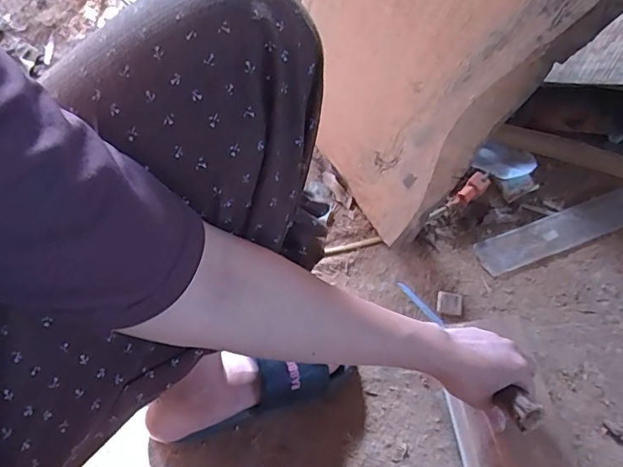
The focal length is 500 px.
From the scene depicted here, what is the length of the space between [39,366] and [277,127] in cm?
21.7

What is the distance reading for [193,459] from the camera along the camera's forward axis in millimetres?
600

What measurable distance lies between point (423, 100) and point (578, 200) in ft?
1.06

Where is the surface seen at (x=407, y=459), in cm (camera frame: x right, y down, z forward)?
(11.3, 26.5, 58.7)

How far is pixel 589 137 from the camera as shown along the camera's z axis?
77.2 cm

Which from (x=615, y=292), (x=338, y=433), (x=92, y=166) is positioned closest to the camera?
(x=92, y=166)

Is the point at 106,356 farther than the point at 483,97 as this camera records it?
No

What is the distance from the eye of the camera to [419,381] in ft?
2.06

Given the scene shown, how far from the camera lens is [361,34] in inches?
26.25

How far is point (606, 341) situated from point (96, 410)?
0.60m

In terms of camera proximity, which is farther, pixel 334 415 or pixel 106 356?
pixel 334 415

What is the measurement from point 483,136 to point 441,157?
0.185 feet

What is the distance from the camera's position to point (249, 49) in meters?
0.29

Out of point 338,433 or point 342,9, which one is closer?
point 338,433

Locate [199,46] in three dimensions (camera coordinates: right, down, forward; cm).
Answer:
(-6.4, -10.8, 29.2)

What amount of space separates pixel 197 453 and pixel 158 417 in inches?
3.78

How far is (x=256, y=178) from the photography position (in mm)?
333

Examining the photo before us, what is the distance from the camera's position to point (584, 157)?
30.47 inches

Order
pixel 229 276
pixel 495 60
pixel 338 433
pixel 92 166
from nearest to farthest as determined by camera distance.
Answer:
pixel 92 166, pixel 229 276, pixel 495 60, pixel 338 433

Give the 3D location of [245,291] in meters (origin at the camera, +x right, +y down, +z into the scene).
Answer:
(-0.043, 0.038, 0.333)

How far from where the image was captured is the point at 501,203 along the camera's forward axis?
0.74 meters

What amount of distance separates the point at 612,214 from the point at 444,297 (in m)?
0.29

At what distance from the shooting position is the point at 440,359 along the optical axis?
0.44 meters
